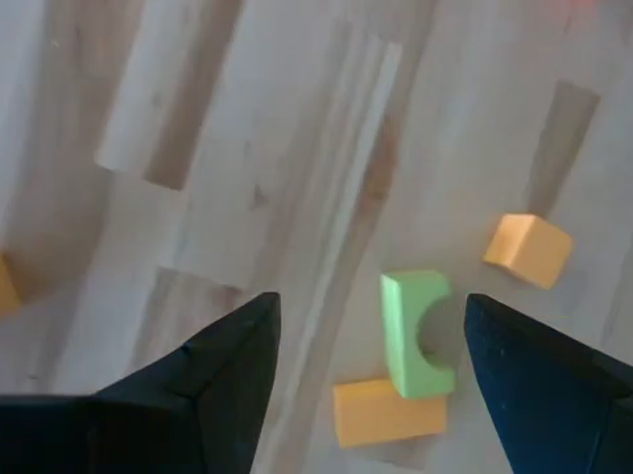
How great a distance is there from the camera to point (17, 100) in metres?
0.21

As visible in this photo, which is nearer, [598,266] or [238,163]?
[238,163]

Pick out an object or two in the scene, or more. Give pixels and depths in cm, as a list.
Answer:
- green arched block [402, 335]: 20.7 cm
- orange block [391, 411]: 22.9 cm

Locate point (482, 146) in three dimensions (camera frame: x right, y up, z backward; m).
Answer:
(0.093, 0.051, -0.235)

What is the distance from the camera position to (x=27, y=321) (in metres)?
0.21

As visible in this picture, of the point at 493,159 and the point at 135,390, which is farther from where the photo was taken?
the point at 493,159

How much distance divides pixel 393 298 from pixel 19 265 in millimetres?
182

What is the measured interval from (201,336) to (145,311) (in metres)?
0.15

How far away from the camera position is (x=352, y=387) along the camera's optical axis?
0.23 m

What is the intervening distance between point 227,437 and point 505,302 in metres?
0.21

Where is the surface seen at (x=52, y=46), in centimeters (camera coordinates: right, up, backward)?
(-12.4, 9.0, -20.7)

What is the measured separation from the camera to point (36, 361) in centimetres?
21.4

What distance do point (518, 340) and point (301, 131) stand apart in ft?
0.55

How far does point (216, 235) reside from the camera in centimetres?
22.1

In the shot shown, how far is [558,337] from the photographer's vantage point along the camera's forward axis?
0.08 metres

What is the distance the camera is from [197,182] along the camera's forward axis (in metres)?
0.22

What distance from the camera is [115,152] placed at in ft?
0.70

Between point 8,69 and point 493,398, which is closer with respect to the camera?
point 493,398
